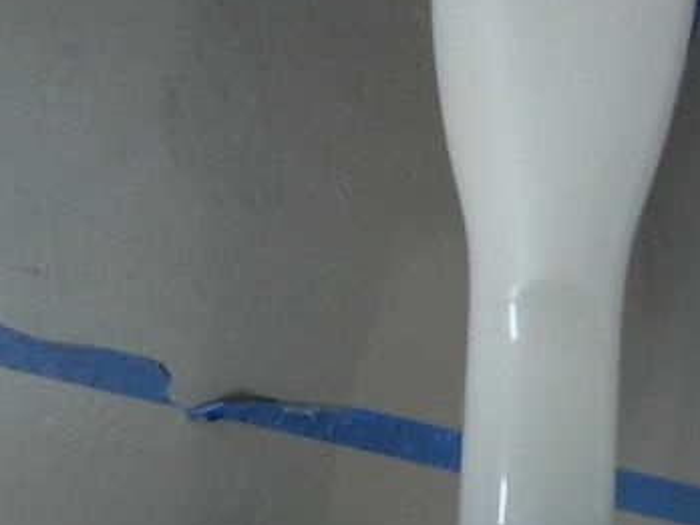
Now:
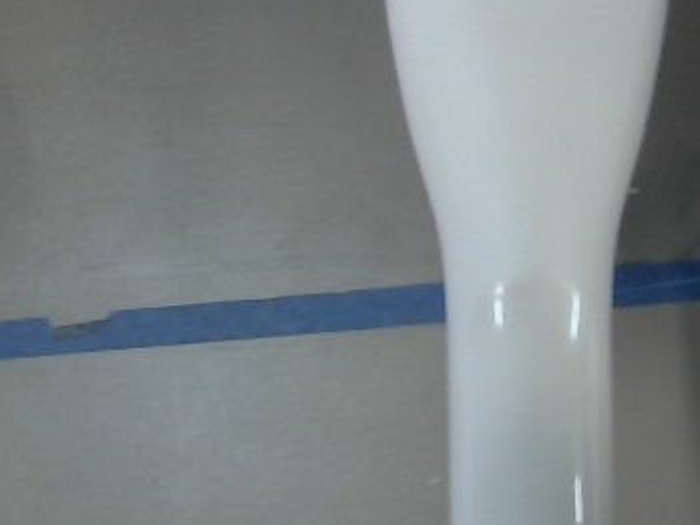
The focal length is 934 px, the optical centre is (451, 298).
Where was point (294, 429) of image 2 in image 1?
out of view
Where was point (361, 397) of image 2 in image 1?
out of view
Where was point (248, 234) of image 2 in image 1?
out of view
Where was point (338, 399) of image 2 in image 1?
out of view
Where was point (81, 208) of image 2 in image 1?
out of view
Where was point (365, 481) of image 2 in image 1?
out of view
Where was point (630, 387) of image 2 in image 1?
out of view
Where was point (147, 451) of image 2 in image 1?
out of view
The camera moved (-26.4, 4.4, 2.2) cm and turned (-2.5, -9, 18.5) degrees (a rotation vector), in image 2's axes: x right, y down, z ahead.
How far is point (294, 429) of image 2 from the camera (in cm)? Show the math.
In image 1: out of view, so can't triangulate
Depth ≈ 22.9 cm
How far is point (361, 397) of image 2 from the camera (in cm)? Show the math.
In image 1: out of view, so can't triangulate
Depth ≈ 22.4 cm
